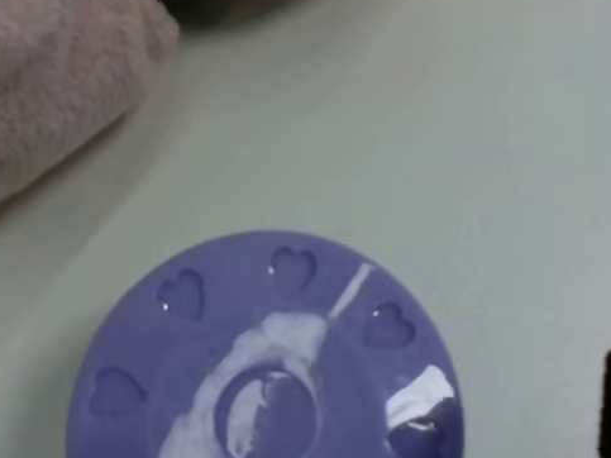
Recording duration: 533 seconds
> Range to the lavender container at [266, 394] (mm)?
144
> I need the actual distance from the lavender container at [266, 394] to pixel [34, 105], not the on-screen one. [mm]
77
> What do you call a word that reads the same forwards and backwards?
A palindrome
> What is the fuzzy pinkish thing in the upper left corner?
It looks like a soft, plush item, though only part of it is in view.
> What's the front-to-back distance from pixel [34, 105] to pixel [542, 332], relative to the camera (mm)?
32
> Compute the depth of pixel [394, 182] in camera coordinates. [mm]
207
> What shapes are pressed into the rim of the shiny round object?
Small heart shapes are spaced around its rim.
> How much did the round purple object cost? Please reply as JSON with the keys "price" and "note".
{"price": null, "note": "The price can't be told from the photo."}
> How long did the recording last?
533 seconds
